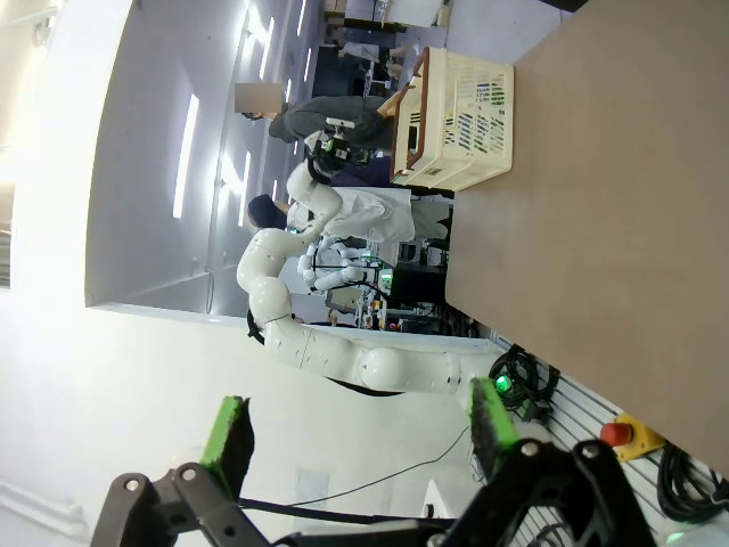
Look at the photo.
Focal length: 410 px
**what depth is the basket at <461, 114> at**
Somewhere near 2.6 feet.

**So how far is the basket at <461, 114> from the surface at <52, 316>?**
I get 7.2 feet.

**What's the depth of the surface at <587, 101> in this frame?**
Roughly 1.8 feet from the viewpoint.

